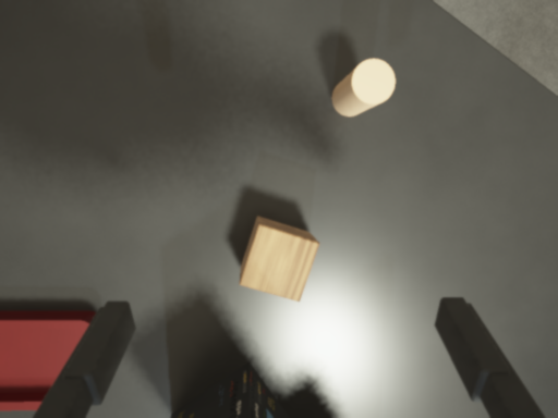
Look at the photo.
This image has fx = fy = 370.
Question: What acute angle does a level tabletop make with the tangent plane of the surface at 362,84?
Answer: 0°

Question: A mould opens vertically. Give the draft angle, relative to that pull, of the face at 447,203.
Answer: 90°

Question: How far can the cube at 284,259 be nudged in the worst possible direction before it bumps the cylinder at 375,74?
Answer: 6.5 centimeters

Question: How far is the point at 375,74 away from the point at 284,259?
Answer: 9.0 centimeters

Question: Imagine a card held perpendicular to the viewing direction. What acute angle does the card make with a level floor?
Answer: 8°

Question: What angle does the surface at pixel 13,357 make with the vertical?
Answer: 90°

